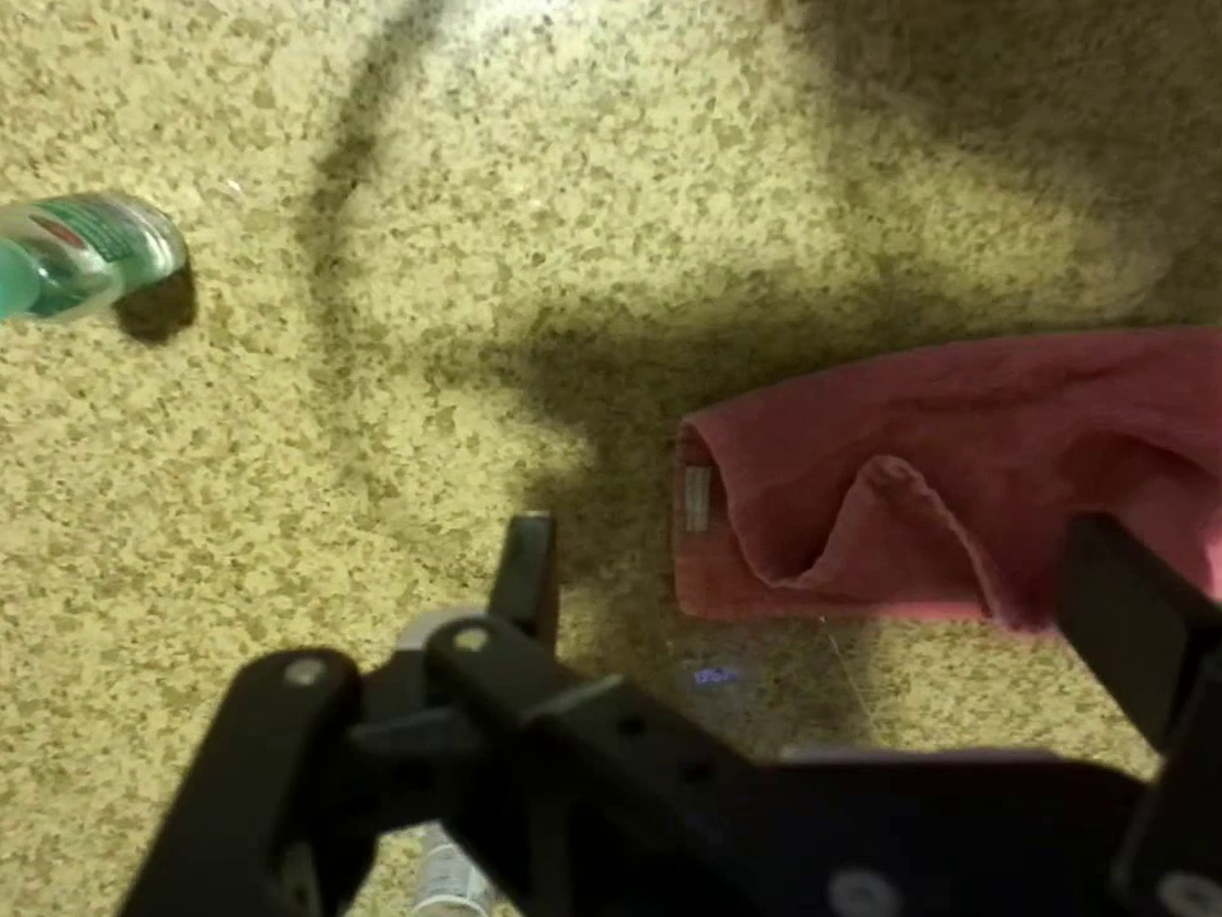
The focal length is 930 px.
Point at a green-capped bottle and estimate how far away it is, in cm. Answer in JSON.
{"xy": [42, 261], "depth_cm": 26.6}
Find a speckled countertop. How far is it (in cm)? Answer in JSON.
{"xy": [140, 508], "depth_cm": 37.2}
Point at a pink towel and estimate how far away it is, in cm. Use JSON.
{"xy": [1012, 464], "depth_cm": 37.9}
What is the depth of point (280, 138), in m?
0.332
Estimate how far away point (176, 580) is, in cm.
38.2
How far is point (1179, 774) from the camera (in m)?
0.085
